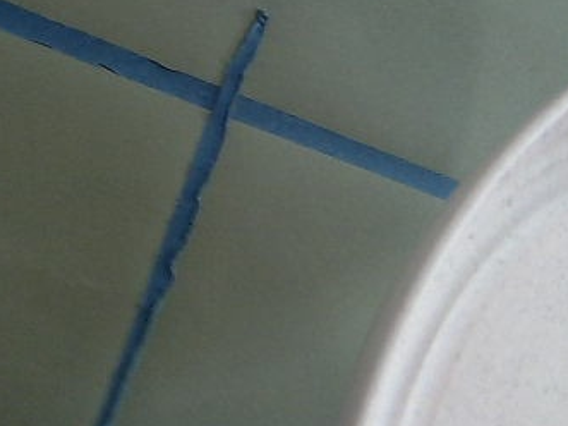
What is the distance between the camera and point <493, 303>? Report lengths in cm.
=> Around 21 centimeters.
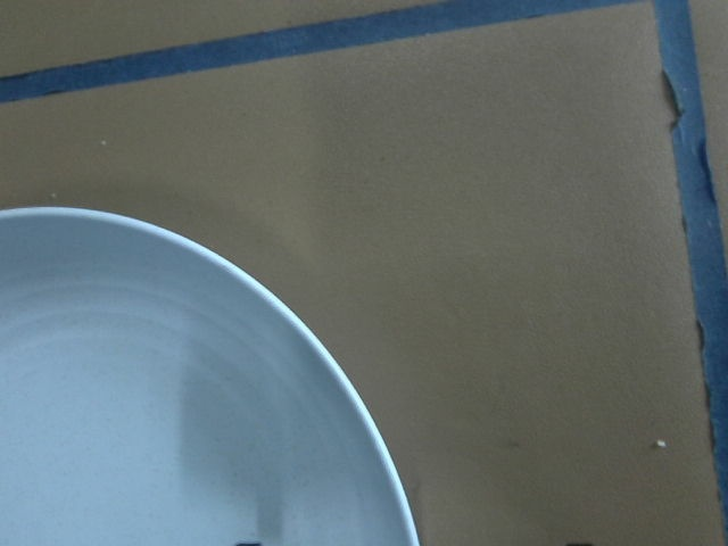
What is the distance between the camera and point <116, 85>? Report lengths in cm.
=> Around 19 centimeters.
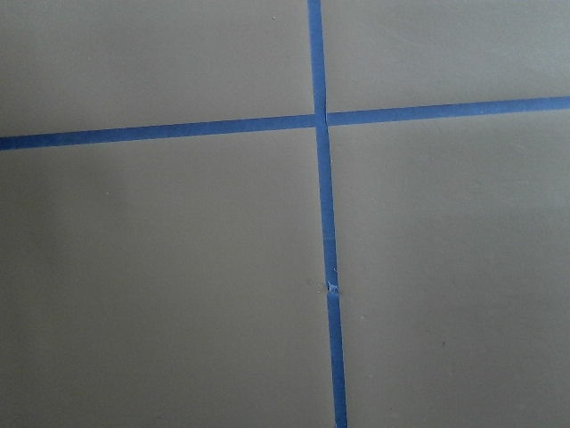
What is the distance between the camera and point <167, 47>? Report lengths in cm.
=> Around 32 centimeters.
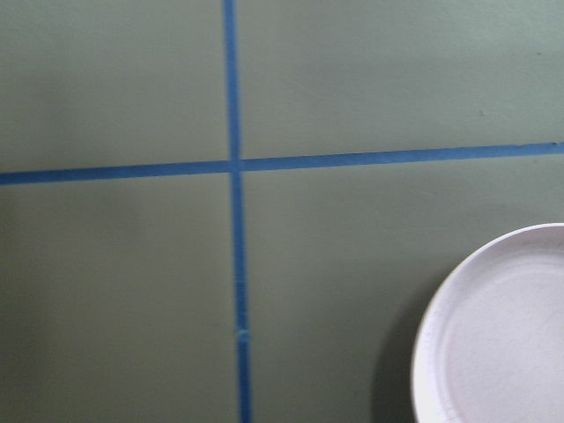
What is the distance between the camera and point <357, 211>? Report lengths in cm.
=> Around 33 centimeters.
